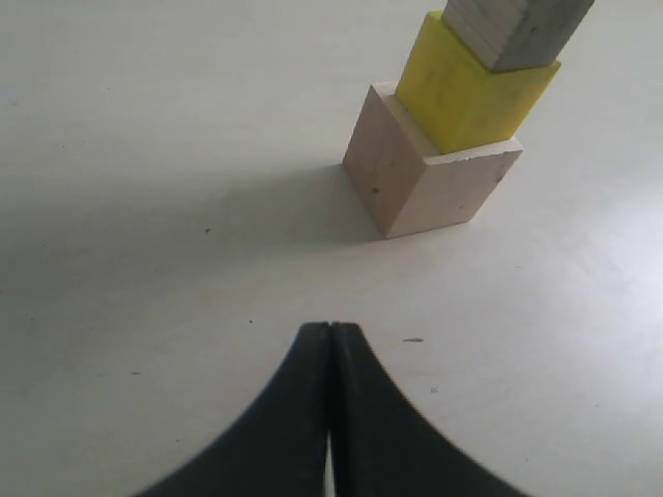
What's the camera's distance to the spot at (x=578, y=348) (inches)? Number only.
13.9
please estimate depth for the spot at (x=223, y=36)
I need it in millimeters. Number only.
467
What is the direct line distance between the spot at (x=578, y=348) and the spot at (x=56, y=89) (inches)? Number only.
16.4
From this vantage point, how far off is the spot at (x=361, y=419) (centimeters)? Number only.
7.7
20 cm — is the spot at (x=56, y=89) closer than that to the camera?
no
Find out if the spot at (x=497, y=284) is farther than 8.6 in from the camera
yes
